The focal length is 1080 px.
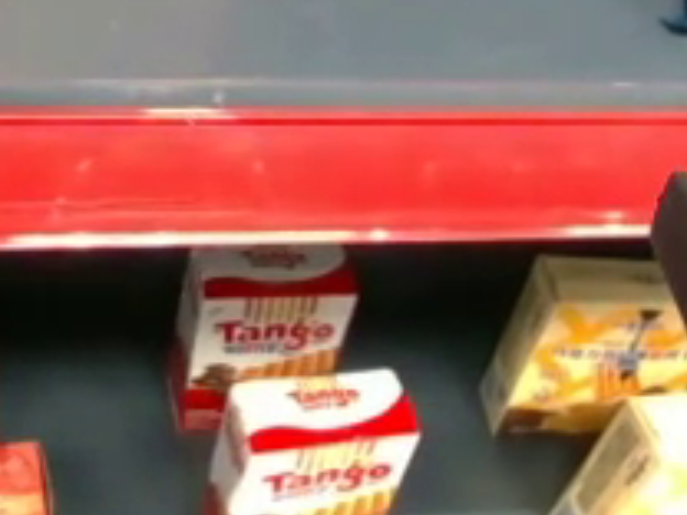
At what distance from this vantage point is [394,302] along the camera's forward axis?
0.777 metres

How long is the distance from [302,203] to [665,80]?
0.121 meters

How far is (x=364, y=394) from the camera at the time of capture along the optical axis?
1.857 ft

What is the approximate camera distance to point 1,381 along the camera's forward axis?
0.657 meters

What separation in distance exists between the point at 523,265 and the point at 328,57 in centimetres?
53.4

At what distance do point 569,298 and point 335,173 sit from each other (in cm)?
37.6

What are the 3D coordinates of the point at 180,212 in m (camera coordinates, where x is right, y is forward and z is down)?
(-0.044, 0.287, -0.012)

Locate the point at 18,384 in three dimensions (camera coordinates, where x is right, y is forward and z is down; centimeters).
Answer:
(-20.4, 65.8, 8.0)

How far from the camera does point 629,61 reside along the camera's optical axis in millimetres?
346

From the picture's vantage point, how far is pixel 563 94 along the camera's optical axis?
326 millimetres

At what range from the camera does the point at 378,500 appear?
0.603 metres

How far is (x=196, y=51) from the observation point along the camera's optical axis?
29.8 centimetres

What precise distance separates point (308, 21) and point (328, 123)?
42 millimetres

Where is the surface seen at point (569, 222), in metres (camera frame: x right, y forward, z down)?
(0.064, 0.330, -0.011)

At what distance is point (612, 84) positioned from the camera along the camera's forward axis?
335mm

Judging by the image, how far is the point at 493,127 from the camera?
0.316 meters
